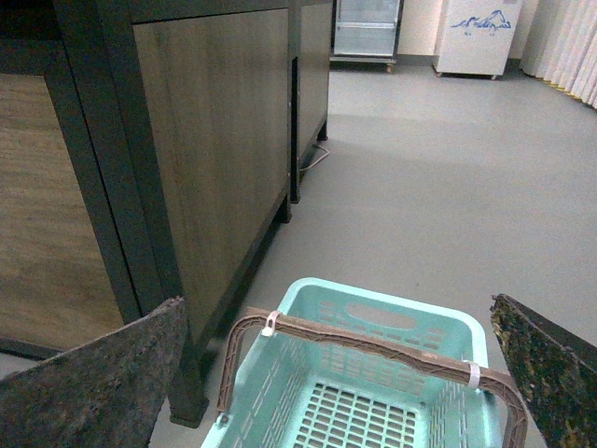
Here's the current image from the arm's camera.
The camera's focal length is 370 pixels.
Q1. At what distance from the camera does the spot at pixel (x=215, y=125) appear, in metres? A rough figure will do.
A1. About 0.52 m.

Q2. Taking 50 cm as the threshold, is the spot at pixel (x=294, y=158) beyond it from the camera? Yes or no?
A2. Yes.

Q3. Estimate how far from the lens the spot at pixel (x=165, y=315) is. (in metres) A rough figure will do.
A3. About 0.09 m.

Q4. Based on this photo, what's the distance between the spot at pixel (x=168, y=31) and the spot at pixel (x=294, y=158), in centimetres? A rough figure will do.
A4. About 69 cm.

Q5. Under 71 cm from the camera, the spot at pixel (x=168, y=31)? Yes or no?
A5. Yes.

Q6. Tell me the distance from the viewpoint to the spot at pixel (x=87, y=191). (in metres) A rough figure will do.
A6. About 0.37 m.

